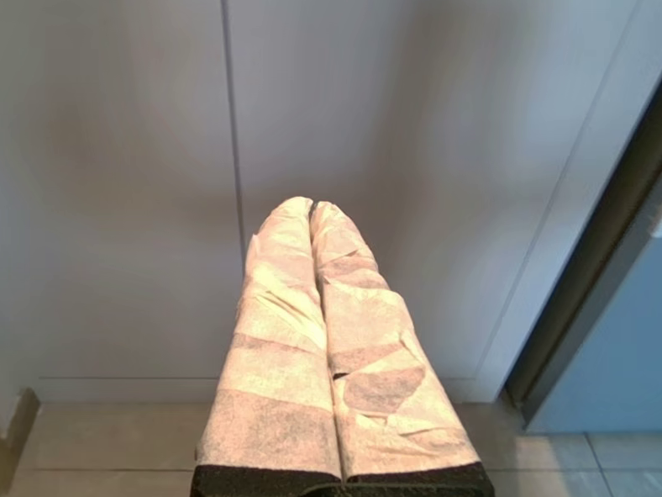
Where in the image can you see any cabinet doors? (220, 110)
Locate any floor tiles with one point. (647, 478)
what is distance of the spot at (601, 367) to the camera
Use mm. 1050 mm.
